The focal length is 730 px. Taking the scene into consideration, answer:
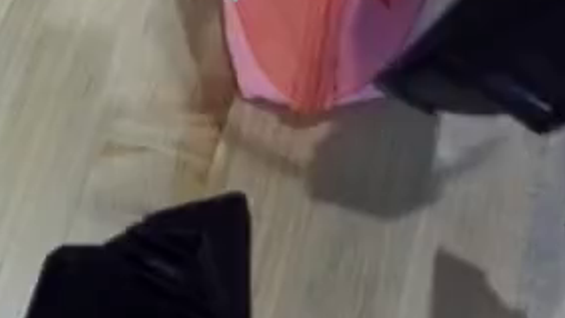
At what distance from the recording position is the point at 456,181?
0.321 meters

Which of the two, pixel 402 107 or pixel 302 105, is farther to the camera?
pixel 402 107

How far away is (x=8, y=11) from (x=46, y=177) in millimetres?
77

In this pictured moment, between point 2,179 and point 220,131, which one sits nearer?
point 2,179

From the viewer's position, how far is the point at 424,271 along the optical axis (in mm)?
306

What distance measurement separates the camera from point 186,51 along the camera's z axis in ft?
1.044

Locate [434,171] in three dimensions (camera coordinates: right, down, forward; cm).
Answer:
(6.6, 0.5, 32.0)

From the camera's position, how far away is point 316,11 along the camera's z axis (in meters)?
0.261

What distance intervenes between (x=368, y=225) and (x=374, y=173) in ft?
0.076

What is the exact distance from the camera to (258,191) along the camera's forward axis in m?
0.304

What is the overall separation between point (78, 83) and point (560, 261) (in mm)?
219

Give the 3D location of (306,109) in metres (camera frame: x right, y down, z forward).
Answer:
(0.009, -0.020, 0.292)

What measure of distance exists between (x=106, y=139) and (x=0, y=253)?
62 mm

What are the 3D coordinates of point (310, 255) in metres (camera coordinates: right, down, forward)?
(0.011, 0.039, 0.300)

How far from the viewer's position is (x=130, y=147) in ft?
0.988

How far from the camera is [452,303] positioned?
30.4 cm

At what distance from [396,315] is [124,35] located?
0.166 meters

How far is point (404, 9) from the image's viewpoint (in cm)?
28.2

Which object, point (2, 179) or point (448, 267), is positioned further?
point (448, 267)

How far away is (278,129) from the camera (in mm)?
314

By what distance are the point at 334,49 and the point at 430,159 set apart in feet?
0.269
